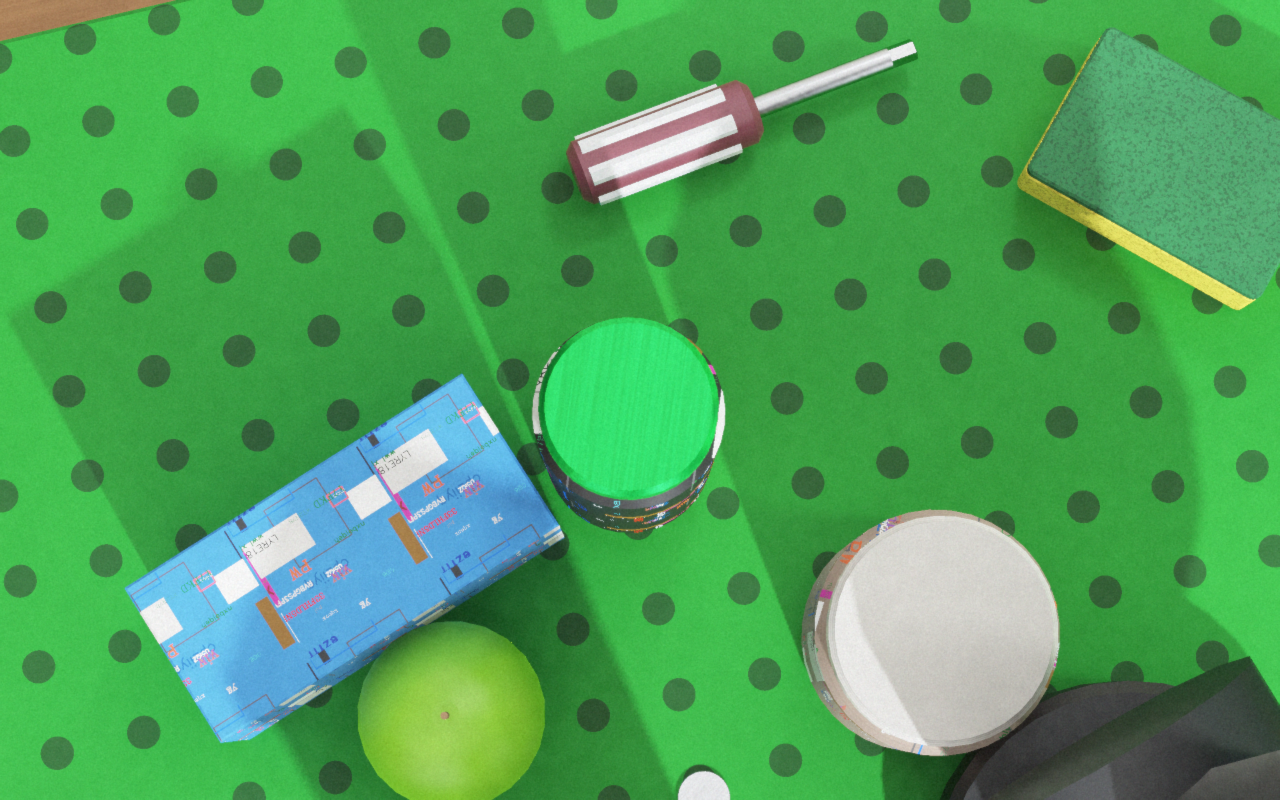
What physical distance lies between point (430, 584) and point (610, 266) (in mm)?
152

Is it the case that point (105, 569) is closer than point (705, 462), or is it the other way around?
point (705, 462)

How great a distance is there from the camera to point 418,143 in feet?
3.328

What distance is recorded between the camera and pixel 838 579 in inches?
35.81

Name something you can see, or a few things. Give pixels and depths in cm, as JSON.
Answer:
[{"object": "sponge", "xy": [1166, 168], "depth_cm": 98.1}, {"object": "jar", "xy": [628, 423], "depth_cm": 84.9}]

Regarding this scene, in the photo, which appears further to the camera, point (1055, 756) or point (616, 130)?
point (616, 130)

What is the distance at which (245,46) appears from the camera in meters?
1.018

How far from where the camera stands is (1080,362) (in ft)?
3.302

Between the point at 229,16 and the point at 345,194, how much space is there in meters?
0.079

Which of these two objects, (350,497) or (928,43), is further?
(928,43)

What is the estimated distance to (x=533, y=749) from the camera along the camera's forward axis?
37.48 inches

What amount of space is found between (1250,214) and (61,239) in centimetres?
42.9

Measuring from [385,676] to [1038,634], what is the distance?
0.728 feet

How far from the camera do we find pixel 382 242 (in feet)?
3.315

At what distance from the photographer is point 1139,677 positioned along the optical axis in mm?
994

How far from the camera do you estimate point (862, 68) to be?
100.0cm

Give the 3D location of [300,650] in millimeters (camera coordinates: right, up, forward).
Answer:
(-113, -84, 922)

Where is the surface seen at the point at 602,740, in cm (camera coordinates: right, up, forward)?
(-1.3, -12.2, 99.1)
